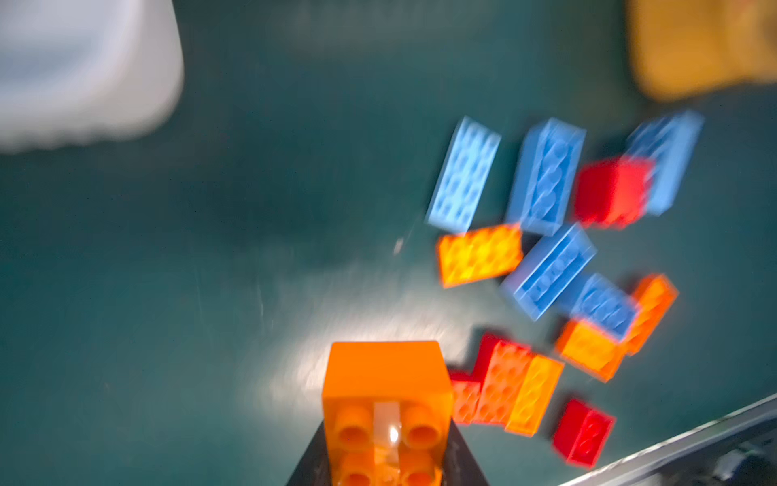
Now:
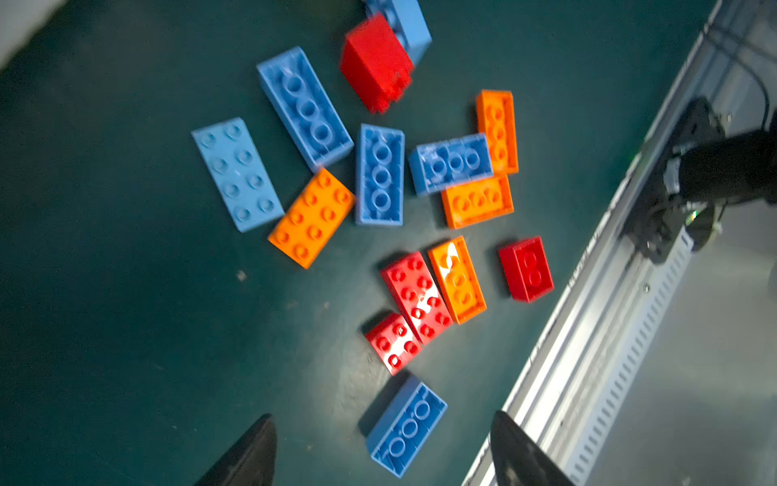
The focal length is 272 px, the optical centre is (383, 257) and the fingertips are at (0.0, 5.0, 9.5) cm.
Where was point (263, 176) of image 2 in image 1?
[477, 195]
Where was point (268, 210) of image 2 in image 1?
[460, 221]
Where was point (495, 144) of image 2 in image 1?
[636, 319]
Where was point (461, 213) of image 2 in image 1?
[573, 346]
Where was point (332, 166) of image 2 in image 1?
[529, 231]
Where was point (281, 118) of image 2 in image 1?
[519, 166]
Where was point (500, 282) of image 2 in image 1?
[551, 423]
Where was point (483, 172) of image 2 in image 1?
[616, 333]
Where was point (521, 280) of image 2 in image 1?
[575, 439]
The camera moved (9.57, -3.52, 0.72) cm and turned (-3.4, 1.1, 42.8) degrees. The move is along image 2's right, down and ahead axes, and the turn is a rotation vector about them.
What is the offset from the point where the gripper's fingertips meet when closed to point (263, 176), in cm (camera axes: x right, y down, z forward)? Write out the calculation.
Match in image 1: (477, 195)
Lens distortion: small
Without the rotation = (477, 195) rotated by (3.4, -1.1, -42.8) degrees = (400, 133)
Shift in x = 400 - 263 = 137 px
Pixels from centre = 400 - 383 = 17 px
Depth = (focal length * move right - pixels from centre * move ahead) / shift = (272 * 9.57 - 17 * 0.72) / 137 = (2603.04 - 12.24) / 137 = 2590.8 / 137 = 18.9 cm
Right of the camera ≈ -8.4 cm
Down from the camera ≈ -5.3 cm
From the fingertips = (right, down, depth) - fingertips = (-8.4, -5.3, 18.9) - (0.0, 5.0, 9.5) = (-8.4, -10.3, 9.4) cm
Is that point where the fingertips would close? no
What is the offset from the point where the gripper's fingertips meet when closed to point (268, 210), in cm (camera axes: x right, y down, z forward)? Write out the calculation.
Match in image 1: (460, 221)
Lens distortion: small
Without the rotation = (460, 221) rotated by (3.4, -1.1, -42.8) degrees = (405, 164)
Shift in x = 405 - 268 = 137 px
Pixels from centre = 405 - 383 = 22 px
Depth = (focal length * move right - pixels from centre * move ahead) / shift = (272 * 9.57 - 22 * 0.72) / 137 = (2603.04 - 15.84) / 137 = 2587.2 / 137 = 18.9 cm
Right of the camera ≈ -8.0 cm
Down from the camera ≈ -3.1 cm
From the fingertips = (right, down, depth) - fingertips = (-8.0, -3.1, 18.9) - (0.0, 5.0, 9.5) = (-8.0, -8.1, 9.4) cm
Is that point where the fingertips would close? no
